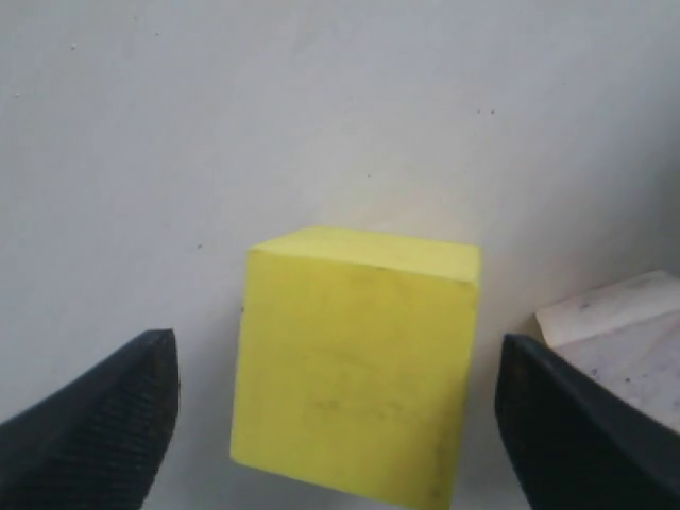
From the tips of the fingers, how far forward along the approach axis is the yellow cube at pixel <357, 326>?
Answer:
Roughly 0.008 m
